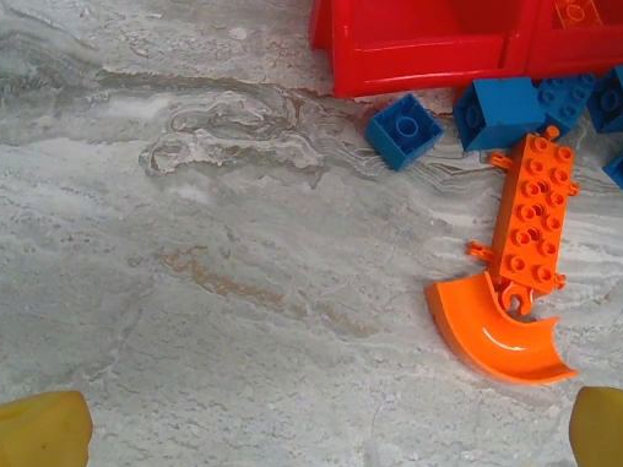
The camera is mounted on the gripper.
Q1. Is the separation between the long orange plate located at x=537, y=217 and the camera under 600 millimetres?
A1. Yes

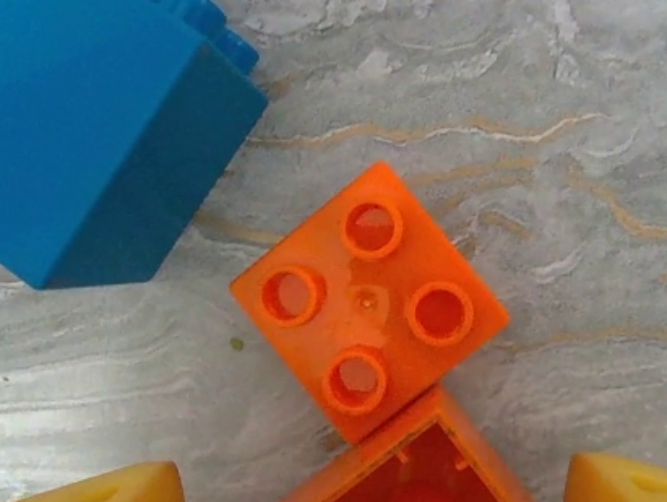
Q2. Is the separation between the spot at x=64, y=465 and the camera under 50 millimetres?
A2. No

